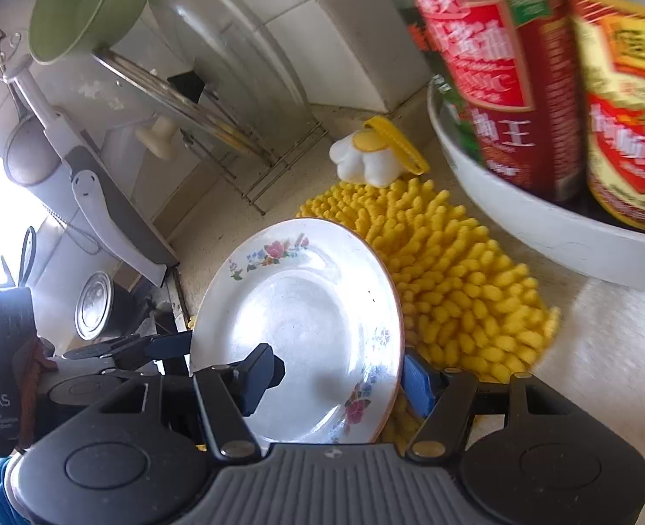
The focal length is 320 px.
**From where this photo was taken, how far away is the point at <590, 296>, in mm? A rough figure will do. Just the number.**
127

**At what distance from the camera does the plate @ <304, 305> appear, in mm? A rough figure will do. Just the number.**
183

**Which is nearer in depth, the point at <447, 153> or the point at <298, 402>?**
point at <298, 402>

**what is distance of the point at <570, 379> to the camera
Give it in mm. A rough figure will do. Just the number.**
114

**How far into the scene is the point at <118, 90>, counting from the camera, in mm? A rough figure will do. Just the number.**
310

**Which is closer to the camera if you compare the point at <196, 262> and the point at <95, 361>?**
point at <95, 361>

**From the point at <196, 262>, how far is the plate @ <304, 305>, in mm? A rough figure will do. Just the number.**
276

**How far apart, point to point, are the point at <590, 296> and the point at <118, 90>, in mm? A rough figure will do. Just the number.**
500

